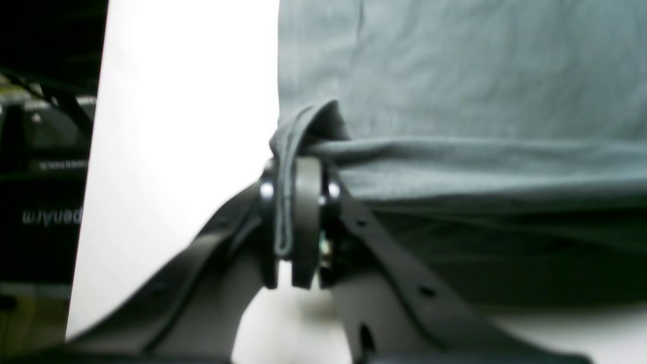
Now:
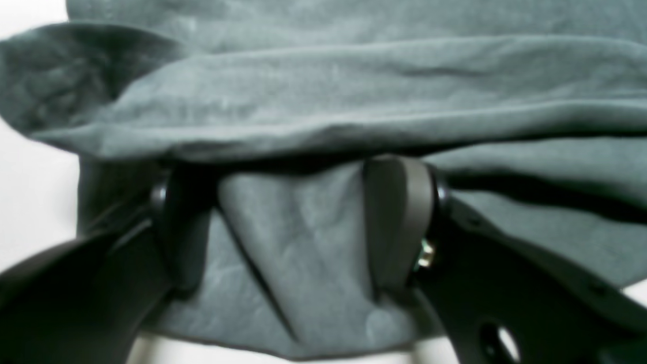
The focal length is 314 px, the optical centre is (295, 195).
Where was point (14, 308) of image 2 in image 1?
on the gripper
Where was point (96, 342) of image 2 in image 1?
on the gripper
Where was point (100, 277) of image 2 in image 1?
on the gripper
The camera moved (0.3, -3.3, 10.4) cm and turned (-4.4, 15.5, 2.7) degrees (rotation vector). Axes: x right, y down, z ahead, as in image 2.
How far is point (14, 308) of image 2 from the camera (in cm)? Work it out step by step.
Same point in image 1: it moves with the camera, so can't triangulate
Depth by eye ≈ 5.1 cm
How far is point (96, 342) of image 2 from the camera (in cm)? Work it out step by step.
Same point in image 1: it moves with the camera, so can't triangulate
Depth by eye ≈ 6.7 cm
